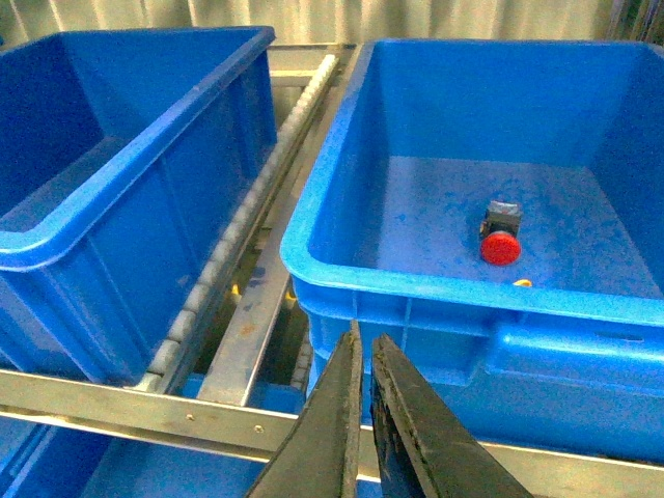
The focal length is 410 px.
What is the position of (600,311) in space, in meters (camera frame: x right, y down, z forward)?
(0.109, 0.024, 0.167)

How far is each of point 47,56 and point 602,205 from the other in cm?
80.3

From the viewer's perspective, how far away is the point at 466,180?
577mm

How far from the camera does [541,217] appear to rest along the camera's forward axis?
50.3 cm

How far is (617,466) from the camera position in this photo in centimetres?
25.7

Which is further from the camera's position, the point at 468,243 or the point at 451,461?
the point at 468,243

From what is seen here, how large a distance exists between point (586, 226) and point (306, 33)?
2.998ft

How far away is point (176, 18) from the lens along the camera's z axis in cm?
112.1

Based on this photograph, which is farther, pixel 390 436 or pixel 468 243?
pixel 468 243

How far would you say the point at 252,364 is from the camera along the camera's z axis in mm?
335

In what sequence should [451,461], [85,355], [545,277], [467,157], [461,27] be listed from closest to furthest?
1. [451,461]
2. [85,355]
3. [545,277]
4. [467,157]
5. [461,27]

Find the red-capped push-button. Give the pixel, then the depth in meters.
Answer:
[501, 236], 0.433 meters

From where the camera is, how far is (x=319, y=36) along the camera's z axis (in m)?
1.105

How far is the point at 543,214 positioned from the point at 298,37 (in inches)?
34.71

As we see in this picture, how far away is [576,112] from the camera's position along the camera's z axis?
0.550m

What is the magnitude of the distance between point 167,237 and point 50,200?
13.08 inches

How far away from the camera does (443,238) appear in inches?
19.00

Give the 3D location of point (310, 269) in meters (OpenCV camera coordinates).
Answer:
(-0.010, 0.008, 0.193)
